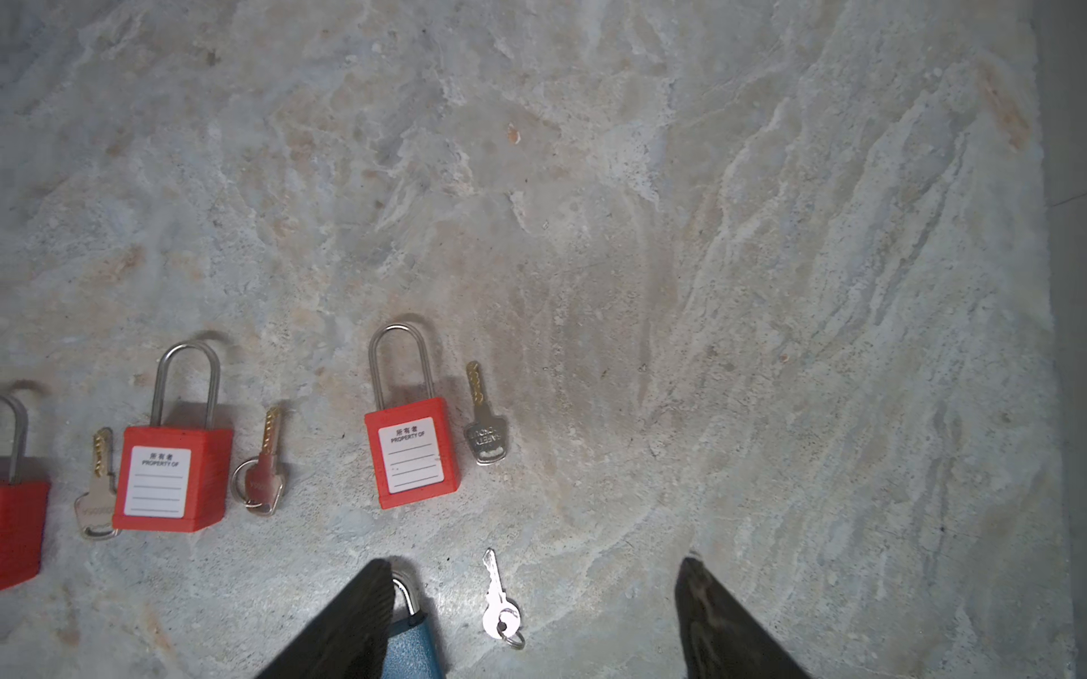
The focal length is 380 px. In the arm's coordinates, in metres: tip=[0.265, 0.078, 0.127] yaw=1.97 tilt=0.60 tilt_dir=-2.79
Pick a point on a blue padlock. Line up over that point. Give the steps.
Blue padlock: pixel (409, 652)
Going straight down, the gripper lands at: (512, 492)
Offset right in the image: about -0.051 m
Offset up in the image: about -0.069 m
Image right, in the arm's axes = (cos(yaw), sin(yaw)) = (cos(1.97), sin(1.97)) = (-0.389, 0.921)
Image up, in the arm's axes = (-sin(yaw), cos(yaw)) = (-0.921, -0.389)
Move = offset right * image right + offset up * image up = -0.051 * (-0.389, 0.921) + (-0.069) * (-0.921, -0.389) = (0.083, -0.020) m
Target = tip + move = (0.265, 0.078) + (0.083, -0.020) = (0.348, 0.058) m
Distance to move = sqrt(0.083^2 + (-0.020)^2) = 0.085 m
Lined up already (within 0.02 m)? 0.085 >= 0.02, so no
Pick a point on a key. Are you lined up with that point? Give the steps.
Key: pixel (484, 434)
Going straight down, the gripper lands at: (512, 492)
Offset right in the image: about -0.016 m
Offset up in the image: about 0.029 m
Image right, in the arm's axes = (cos(yaw), sin(yaw)) = (cos(1.97), sin(1.97)) = (-0.389, 0.921)
Image up, in the arm's axes = (-sin(yaw), cos(yaw)) = (-0.921, -0.389)
Move = offset right * image right + offset up * image up = -0.016 * (-0.389, 0.921) + 0.029 * (-0.921, -0.389) = (-0.020, -0.026) m
Target = tip + move = (0.265, 0.078) + (-0.020, -0.026) = (0.245, 0.052) m
Distance to move = sqrt((-0.020)^2 + (-0.026)^2) = 0.033 m
Lined up (within 0.02 m)? 0.033 >= 0.02, so no
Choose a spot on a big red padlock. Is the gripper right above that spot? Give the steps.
Big red padlock: pixel (175, 463)
Going straight down, the gripper lands at: (512, 492)
Offset right in the image: about -0.162 m
Offset up in the image: about 0.020 m
Image right, in the arm's axes = (cos(yaw), sin(yaw)) = (cos(1.97), sin(1.97)) = (-0.389, 0.921)
Image up, in the arm's axes = (-sin(yaw), cos(yaw)) = (-0.921, -0.389)
Move = offset right * image right + offset up * image up = -0.162 * (-0.389, 0.921) + 0.020 * (-0.921, -0.389) = (0.045, -0.157) m
Target = tip + move = (0.265, 0.078) + (0.045, -0.157) = (0.310, -0.079) m
Distance to move = sqrt(0.045^2 + (-0.157)^2) = 0.163 m
Lined up (within 0.02 m)? 0.163 >= 0.02, so no
